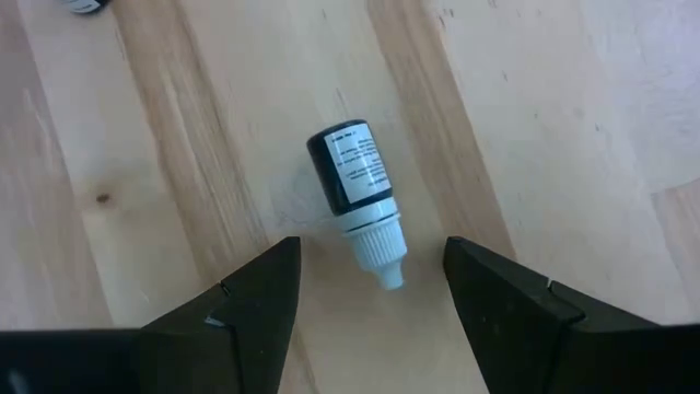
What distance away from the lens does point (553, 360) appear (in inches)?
2.39

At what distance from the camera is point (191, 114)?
118 millimetres

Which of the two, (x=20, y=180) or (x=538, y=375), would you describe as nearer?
(x=538, y=375)

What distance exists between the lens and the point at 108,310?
0.119 meters

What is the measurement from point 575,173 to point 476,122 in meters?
0.035

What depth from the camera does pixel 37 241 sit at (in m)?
0.120

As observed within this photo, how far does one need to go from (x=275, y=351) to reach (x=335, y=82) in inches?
3.18

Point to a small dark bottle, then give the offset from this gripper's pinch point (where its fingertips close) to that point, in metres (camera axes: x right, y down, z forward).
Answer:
(356, 186), offset (-0.008, -0.021, -0.013)

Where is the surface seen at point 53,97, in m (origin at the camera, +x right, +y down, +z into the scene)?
(-0.101, -0.034, 0.121)

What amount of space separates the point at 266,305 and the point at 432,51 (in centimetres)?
9.1

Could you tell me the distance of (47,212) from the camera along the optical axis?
0.395 feet

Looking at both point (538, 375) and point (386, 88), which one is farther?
point (386, 88)

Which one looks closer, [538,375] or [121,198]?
[538,375]

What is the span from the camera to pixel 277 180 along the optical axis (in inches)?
4.56

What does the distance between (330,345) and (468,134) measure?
3.16 inches

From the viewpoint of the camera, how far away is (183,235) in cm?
11.7

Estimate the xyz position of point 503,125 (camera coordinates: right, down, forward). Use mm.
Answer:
(49, -22, 112)

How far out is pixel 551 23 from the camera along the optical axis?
111 mm
